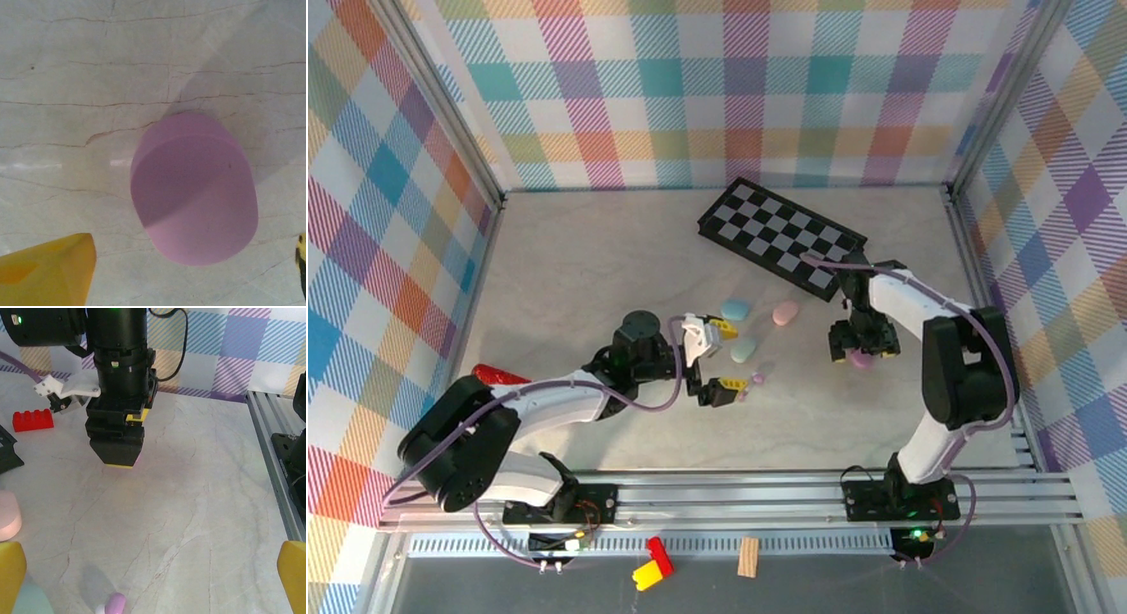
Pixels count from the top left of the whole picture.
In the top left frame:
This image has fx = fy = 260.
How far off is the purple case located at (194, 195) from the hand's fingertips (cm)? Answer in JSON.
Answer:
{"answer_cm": 2.3}
